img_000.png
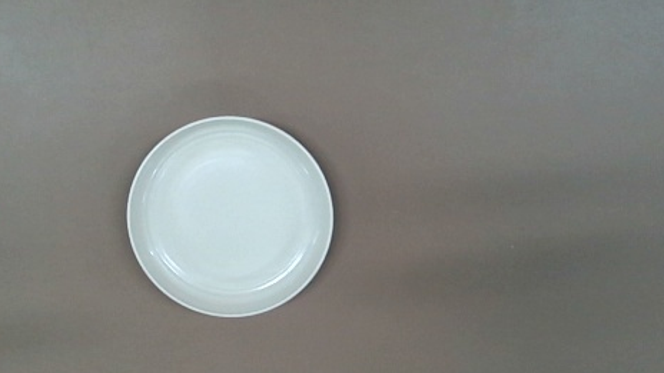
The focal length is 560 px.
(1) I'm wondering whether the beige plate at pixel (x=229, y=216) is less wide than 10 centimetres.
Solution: no
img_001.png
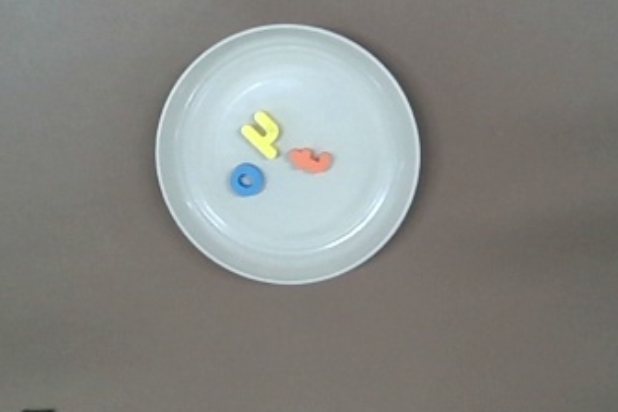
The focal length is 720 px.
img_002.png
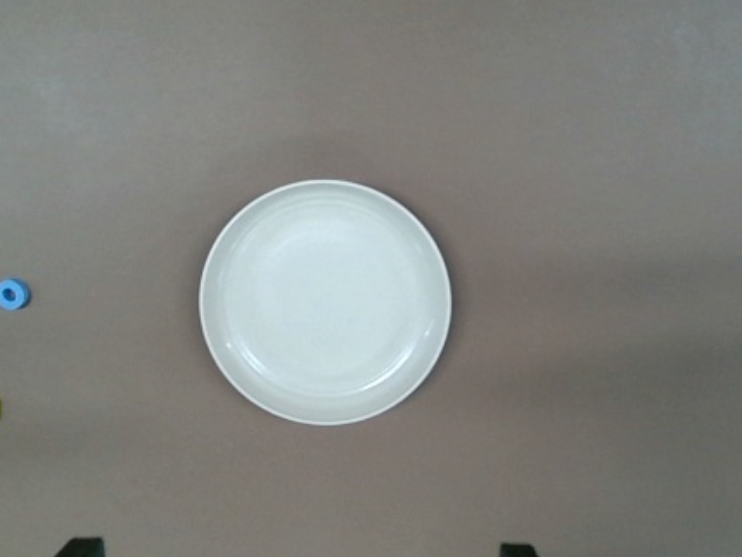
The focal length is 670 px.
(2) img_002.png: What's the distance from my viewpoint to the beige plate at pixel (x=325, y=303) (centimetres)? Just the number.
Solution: 54.8
